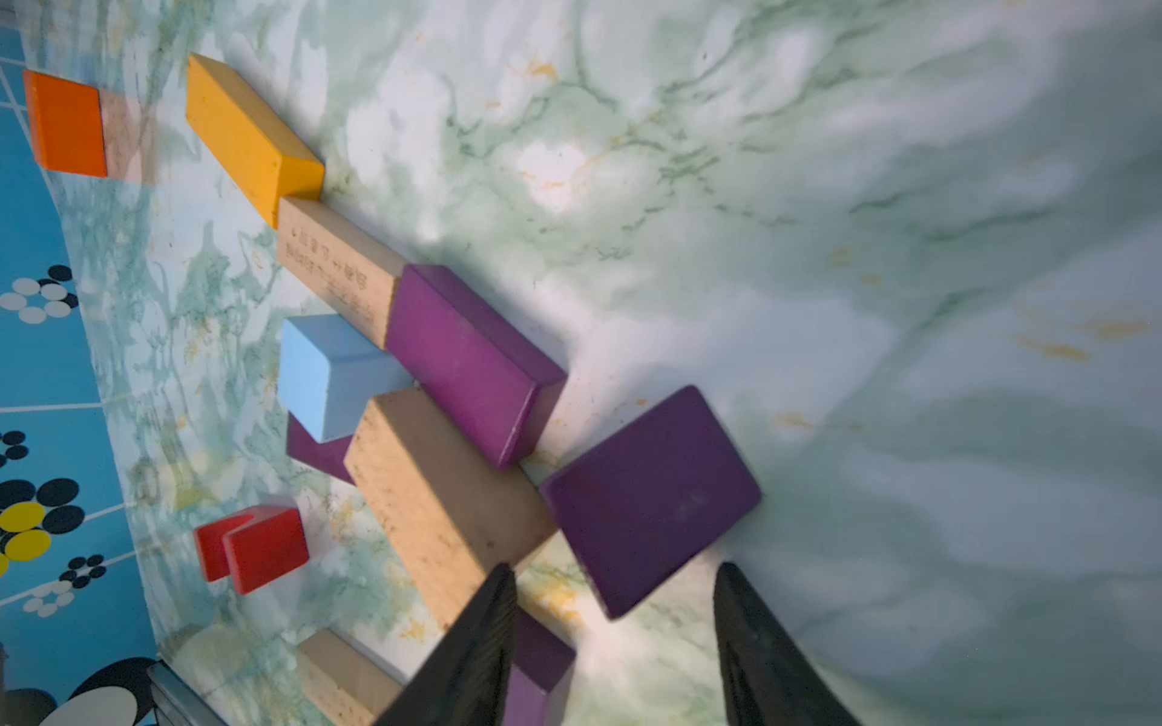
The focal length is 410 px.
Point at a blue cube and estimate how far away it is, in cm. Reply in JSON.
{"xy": [333, 369], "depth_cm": 12.3}
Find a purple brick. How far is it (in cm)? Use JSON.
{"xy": [651, 495], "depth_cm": 8.7}
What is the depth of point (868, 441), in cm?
8.2
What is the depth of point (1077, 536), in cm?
6.8
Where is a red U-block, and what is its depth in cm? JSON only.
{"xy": [252, 546], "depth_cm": 19.6}
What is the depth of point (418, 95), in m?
0.134
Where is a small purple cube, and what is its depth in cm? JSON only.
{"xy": [538, 676], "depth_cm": 11.8}
